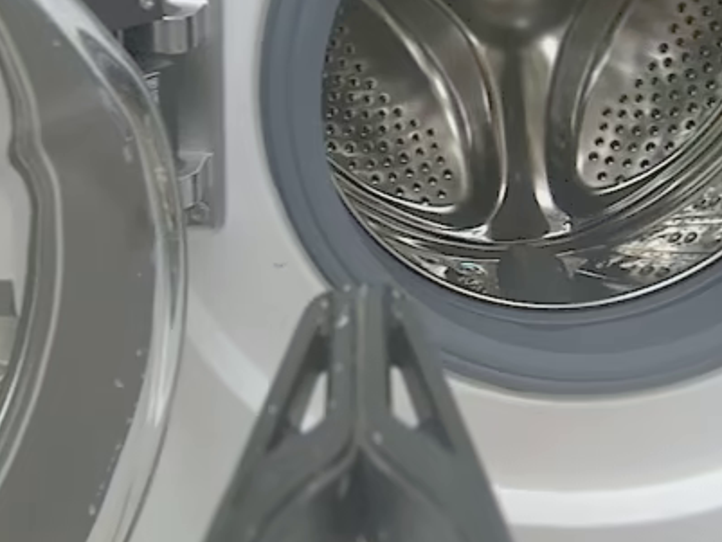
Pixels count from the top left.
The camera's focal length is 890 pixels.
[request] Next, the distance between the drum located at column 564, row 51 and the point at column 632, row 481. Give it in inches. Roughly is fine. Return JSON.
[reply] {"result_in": 17}
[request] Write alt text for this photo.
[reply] A dark gripper points toward an open front-loading washing machine with an empty-looking metal drum.
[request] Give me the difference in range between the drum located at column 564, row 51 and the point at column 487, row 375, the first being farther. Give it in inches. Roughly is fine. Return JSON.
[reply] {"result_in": 12}
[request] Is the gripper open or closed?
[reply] Closed
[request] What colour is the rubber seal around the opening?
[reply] Blue-grey
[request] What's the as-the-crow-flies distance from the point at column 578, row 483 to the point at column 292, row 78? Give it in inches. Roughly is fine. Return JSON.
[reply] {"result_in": 12}
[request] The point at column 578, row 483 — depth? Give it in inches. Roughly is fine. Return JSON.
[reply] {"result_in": 21}
